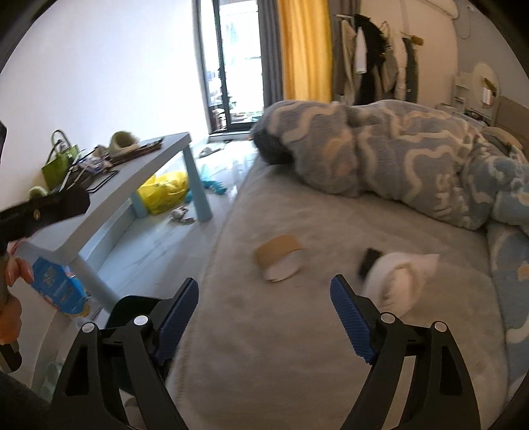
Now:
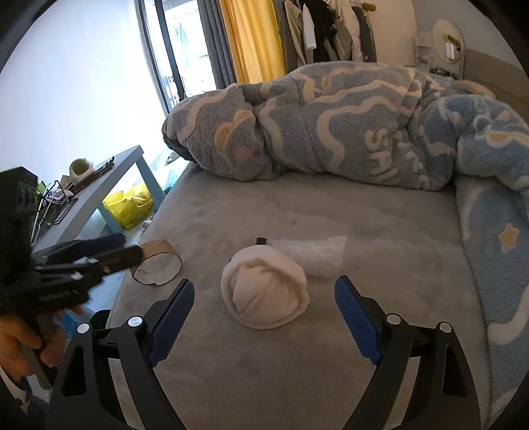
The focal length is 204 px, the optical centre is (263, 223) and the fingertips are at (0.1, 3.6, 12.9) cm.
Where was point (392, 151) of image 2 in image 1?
[450, 193]
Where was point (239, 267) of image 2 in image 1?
[395, 268]
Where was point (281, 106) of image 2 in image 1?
[376, 135]
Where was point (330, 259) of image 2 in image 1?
[428, 270]
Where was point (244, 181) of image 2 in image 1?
[330, 194]
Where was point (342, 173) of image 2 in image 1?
[412, 203]
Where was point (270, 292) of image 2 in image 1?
[406, 290]
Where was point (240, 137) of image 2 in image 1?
[345, 154]
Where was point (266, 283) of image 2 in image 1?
[407, 283]
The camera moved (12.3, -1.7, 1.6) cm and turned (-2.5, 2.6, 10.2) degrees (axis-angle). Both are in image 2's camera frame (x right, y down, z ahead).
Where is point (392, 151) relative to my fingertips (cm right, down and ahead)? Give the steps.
Same point in image 1: (450, 193)
Lens distortion: too large to triangulate
Depth by eye: about 24.7 cm
Right of the camera: about 19.4 cm
Down from the camera: about -10.7 cm
Offset = (right, down, depth) - fingertips = (19.4, -10.7, 24.7) - (0.1, 3.6, 12.9) = (19.3, -14.3, 11.8) cm
Between the fingers? no
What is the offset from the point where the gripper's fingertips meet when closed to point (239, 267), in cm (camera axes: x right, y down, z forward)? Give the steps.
Same point in image 1: (395, 268)
Lens distortion: too large to triangulate
Depth by eye: about 13.0 cm
Right of the camera = (x - centre x) * depth / focal length = (239 - 263) * 13.0 / 204 = -1.5 cm
Down from the camera = (y - centre y) * depth / focal length = (267 - 223) * 13.0 / 204 = 2.8 cm
Offset = (right, down, depth) - fingertips = (-1.5, 2.8, 13.0) - (0.1, 3.6, 12.9) = (-1.6, -0.8, 0.1) cm
Between the fingers? yes
